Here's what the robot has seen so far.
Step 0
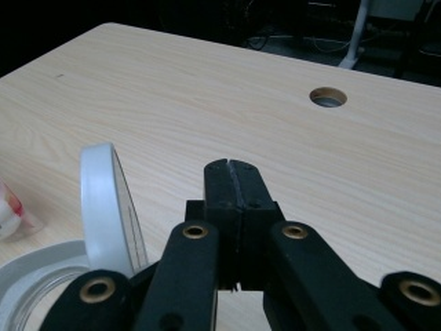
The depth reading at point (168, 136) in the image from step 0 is 0.391 meters.
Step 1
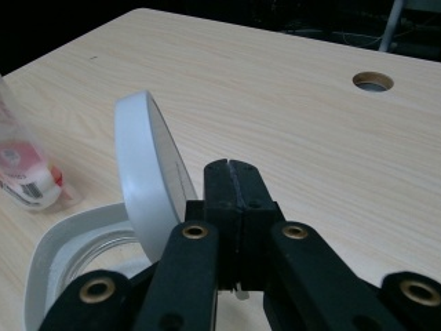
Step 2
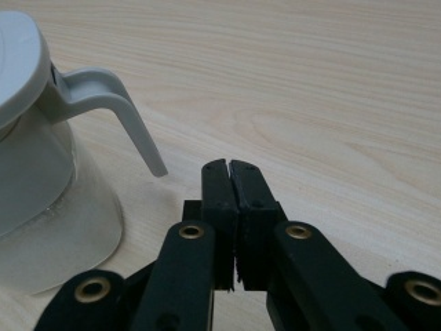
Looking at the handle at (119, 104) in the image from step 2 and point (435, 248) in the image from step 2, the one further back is point (435, 248) in the image from step 2.
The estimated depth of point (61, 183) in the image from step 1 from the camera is 0.279 meters.
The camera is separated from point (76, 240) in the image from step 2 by 0.140 meters.
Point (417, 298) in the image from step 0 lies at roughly 0.057 meters from the camera.
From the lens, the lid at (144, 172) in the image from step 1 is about 0.095 meters away.
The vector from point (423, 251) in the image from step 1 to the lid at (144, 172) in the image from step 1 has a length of 0.249 meters.
